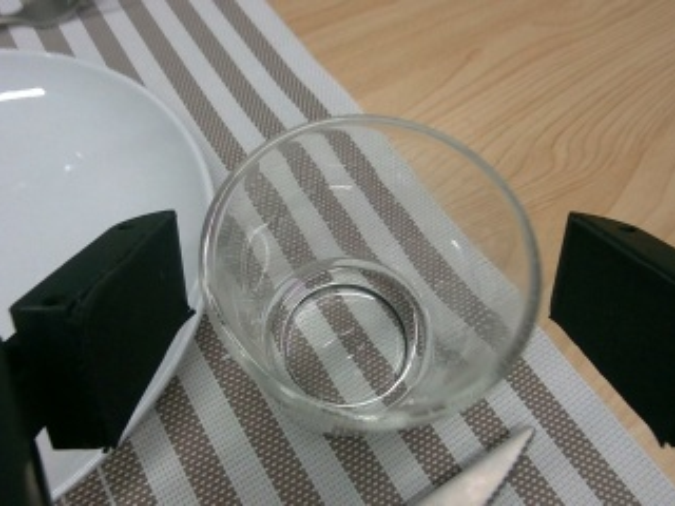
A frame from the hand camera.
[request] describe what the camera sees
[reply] An empty clear glass sits between two black gripper fingers on a striped placemat, with a white plate, part of a knife and a wooden table around it.
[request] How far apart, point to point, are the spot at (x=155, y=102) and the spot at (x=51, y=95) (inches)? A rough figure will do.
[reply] About 2 inches, straight-line.
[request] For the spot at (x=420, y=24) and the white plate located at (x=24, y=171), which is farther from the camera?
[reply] It would be the spot at (x=420, y=24).
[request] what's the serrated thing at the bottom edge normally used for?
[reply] Cutting food
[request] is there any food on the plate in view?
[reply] No, none visible
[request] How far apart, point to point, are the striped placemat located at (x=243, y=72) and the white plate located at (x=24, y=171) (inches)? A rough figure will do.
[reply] That's roughly 4 inches.
